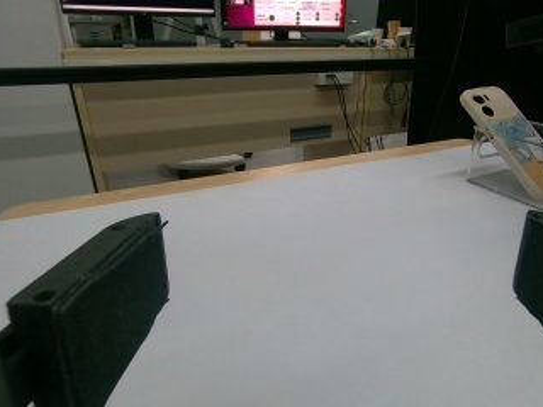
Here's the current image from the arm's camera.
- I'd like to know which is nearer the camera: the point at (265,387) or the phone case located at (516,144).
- the point at (265,387)
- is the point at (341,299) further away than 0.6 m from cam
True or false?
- false
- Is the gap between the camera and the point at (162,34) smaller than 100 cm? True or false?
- false
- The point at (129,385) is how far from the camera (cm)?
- 20.9 cm
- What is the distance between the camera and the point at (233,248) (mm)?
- 337 mm
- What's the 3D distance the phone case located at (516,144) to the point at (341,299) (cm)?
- 32.7 cm
